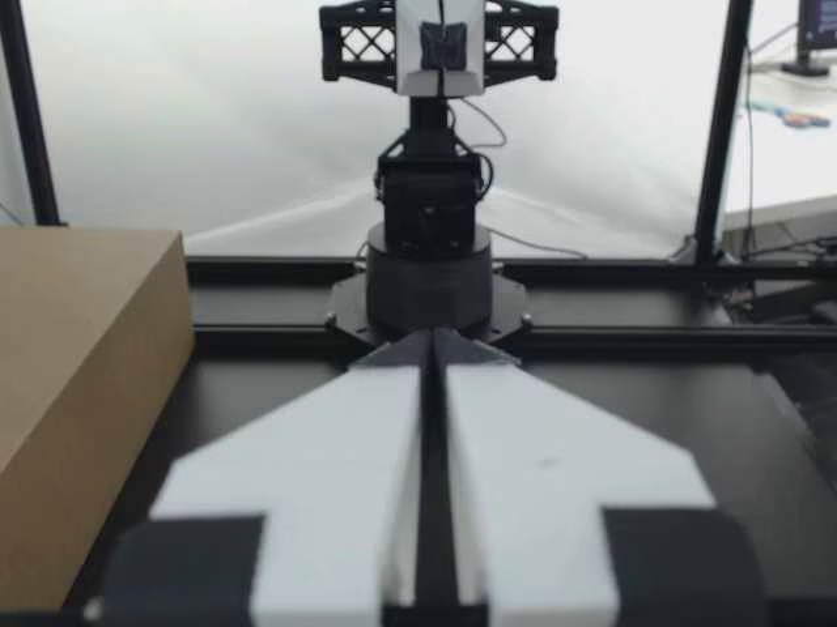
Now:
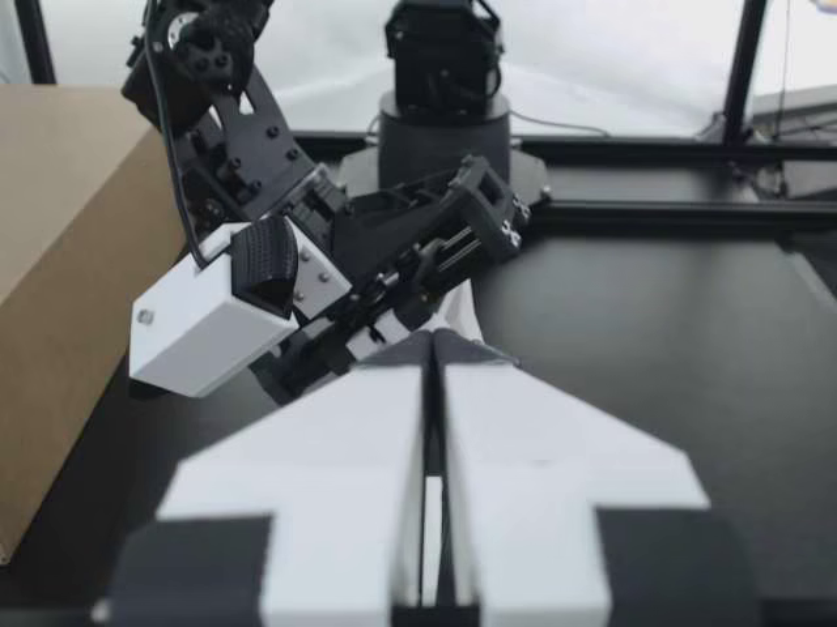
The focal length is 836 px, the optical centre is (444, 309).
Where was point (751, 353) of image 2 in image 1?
[727, 480]
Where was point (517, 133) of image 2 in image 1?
[500, 257]
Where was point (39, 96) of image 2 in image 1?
[45, 238]
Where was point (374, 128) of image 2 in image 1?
[363, 254]
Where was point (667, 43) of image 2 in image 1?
[639, 171]
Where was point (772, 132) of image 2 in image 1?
[742, 253]
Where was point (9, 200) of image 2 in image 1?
[17, 350]
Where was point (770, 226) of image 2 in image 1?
[743, 349]
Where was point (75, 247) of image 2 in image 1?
[78, 395]
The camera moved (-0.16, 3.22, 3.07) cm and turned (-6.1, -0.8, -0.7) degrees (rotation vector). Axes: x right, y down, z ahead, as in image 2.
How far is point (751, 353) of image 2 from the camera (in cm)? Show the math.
Same point in image 1: (727, 480)
Lens distortion: small
With the camera's turn undone = (727, 480) rotated by (6.1, 0.8, 0.7) degrees = (734, 393)
Shift in y = 393 - 353 = 40 px
Pixels from centre = 393 - 309 = 84 px
Depth = (focal length * move down - pixels from centre * move ahead) / shift = (836 * 3.22 - 84 * 3.07) / 40 = (2691.92 - 257.88) / 40 = 2434.04 / 40 = 60.9 cm
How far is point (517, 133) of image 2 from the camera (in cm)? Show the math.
Same point in image 1: (500, 257)
Lens distortion: small
With the camera's turn undone = (500, 257) rotated by (6.1, 0.8, 0.7) degrees = (514, 167)
Shift in y = 167 - 133 = 34 px
Pixels from centre = 167 - 309 = -142 px
Depth = (focal length * move down - pixels from centre * move ahead) / shift = (836 * 3.22 - (-142) * 3.07) / 34 = (2691.92 - (-435.94)) / 34 = 3127.86 / 34 = 92.0 cm
